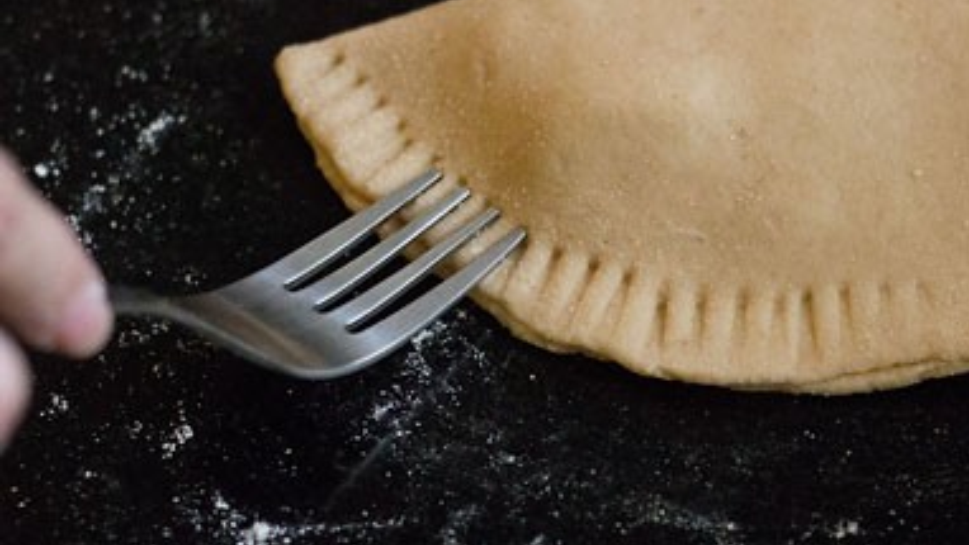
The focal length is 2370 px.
Q1. Range to the fork tine at (346, 234), in centimeters?
A1. 51.5 cm

Q2. Guess how far the spot at (394, 128) is from the lens. Report lengths in centimeters.
A2. 54.2 cm

Q3. Would the spot at (858, 1) be more than 100 cm from the camera in this shot? Return a boolean.
A3. false

Q4. Please tell me the depth of the metal fork at (331, 295) as seen from the camera. Report lengths in centimeters.
A4. 50.6 cm

